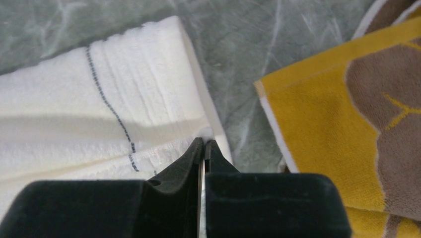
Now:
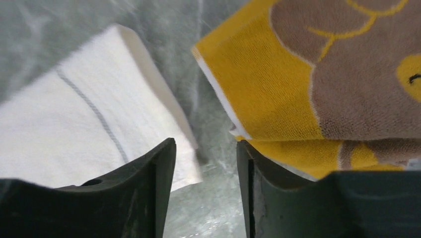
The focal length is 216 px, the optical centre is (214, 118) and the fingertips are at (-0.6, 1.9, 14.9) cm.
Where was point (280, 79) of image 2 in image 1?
[348, 140]
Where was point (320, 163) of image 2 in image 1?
[367, 230]
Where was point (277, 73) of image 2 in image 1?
[345, 133]
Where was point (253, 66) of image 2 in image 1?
[320, 120]
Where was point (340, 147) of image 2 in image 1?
[387, 217]
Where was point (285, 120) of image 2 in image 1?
[352, 189]
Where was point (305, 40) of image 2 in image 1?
[379, 106]
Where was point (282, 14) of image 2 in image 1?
[361, 72]
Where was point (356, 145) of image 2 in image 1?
[403, 218]
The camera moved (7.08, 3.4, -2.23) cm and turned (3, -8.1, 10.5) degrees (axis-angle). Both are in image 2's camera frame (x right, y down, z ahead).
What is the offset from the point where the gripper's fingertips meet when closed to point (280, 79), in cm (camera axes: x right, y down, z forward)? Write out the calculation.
In image 1: (348, 140)
Lens distortion: small
With the camera's turn undone = (348, 140) rotated by (-3, 8.1, -10.5) degrees = (398, 124)
Disparity in x = 398 - 280 = 118 px
Pixels from centre = 398 - 214 = 184 px
Depth = (focal length × move right - pixels from centre × move ahead) / disparity = (216 × 7.08 - 184 × (-2.23)) / 118 = (1529.28 - (-410.32)) / 118 = 1939.6 / 118 = 16.4 cm
Right of the camera = (x - centre x) × depth / focal length = (280 - 214) × 16.4 / 216 = 5.0 cm
Down from the camera = (y - centre y) × depth / focal length = (79 - 118) × 16.4 / 216 = -3.0 cm
Offset = (right, down, depth) - fingertips = (5.0, -3.0, 16.4) - (-0.6, 1.9, 14.9) = (5.6, -4.9, 1.5) cm
Would the fingertips close on that exact spot? no
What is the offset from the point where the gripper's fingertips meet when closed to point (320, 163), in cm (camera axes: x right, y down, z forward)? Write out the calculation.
In image 1: (367, 230)
Lens distortion: small
With the camera's turn undone = (367, 230) rotated by (-3, 8.1, -10.5) degrees = (447, 223)
Disparity in x = 447 - 320 = 127 px
Pixels from centre = 447 - 214 = 233 px
Depth = (focal length × move right - pixels from centre × move ahead) / disparity = (216 × 7.08 - 233 × (-2.23)) / 127 = (1529.28 - (-519.59)) / 127 = 2048.87 / 127 = 16.1 cm
Right of the camera = (x - centre x) × depth / focal length = (320 - 214) × 16.1 / 216 = 7.9 cm
Down from the camera = (y - centre y) × depth / focal length = (163 - 118) × 16.1 / 216 = 3.4 cm
Offset = (right, down, depth) - fingertips = (7.9, 3.4, 16.1) - (-0.6, 1.9, 14.9) = (8.5, 1.5, 1.2) cm
Would the fingertips close on that exact spot? no
